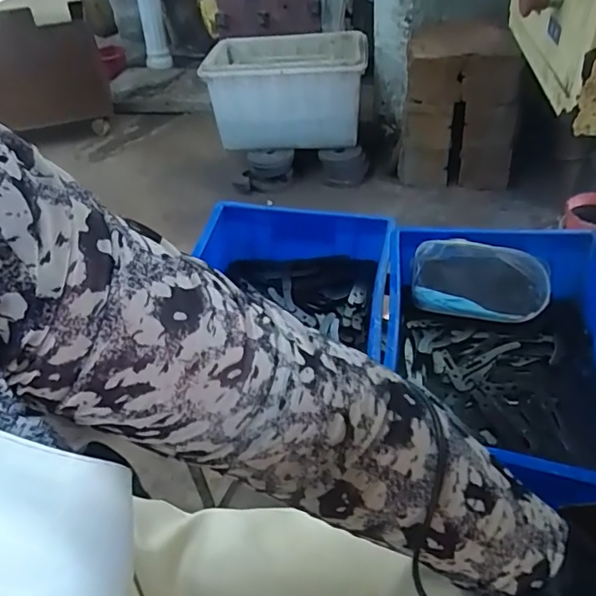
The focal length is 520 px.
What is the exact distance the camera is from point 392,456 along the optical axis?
0.855 feet

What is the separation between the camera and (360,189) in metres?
2.422

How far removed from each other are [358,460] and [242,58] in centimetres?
224.3

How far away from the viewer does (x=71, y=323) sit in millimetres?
189

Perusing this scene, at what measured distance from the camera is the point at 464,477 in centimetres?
26.9

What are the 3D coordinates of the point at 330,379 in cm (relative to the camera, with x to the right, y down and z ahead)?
(1.6, 3.9, 25.0)

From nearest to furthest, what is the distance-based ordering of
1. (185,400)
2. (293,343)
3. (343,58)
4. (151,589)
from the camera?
(185,400)
(293,343)
(151,589)
(343,58)

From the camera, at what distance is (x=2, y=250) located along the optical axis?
0.573 ft

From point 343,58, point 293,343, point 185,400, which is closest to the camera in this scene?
point 185,400

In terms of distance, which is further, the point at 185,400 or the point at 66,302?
the point at 185,400

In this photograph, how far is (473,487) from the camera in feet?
0.883

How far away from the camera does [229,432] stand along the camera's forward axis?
228mm

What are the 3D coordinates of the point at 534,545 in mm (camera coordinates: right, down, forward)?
(126, 132, 275)

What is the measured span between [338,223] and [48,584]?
0.725 m

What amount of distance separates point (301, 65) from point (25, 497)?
2.165 metres

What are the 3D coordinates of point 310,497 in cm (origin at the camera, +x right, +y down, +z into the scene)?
(0.7, 10.3, 27.1)

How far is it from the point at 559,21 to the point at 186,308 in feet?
1.516

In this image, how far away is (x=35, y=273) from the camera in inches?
7.05

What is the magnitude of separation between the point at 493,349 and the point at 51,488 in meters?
0.651

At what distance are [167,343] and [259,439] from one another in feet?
0.205

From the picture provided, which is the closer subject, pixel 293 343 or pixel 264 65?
pixel 293 343

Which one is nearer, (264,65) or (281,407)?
(281,407)

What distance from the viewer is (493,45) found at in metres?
1.809
